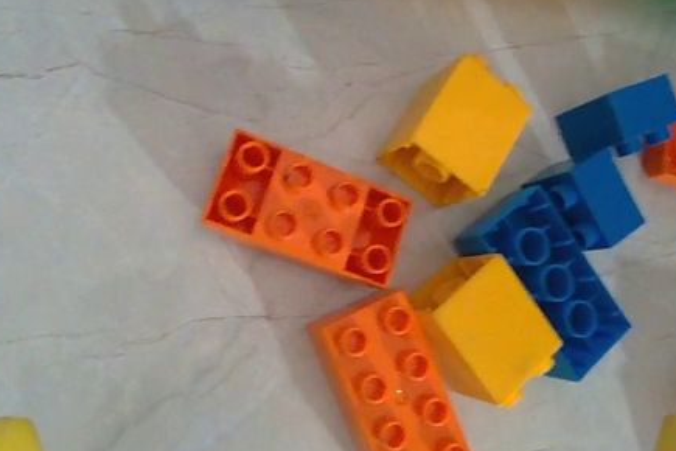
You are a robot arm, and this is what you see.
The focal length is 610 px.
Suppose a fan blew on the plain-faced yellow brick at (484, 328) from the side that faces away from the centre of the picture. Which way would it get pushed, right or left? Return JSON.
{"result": "left"}
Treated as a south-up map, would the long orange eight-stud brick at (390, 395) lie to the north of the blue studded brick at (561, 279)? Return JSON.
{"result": "yes"}
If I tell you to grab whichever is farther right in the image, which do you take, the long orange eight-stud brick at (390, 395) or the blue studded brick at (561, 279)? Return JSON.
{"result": "the blue studded brick"}
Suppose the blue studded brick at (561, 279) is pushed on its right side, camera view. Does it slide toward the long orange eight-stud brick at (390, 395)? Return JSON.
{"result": "yes"}
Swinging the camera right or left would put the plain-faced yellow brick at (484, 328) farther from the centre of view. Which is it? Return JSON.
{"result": "left"}
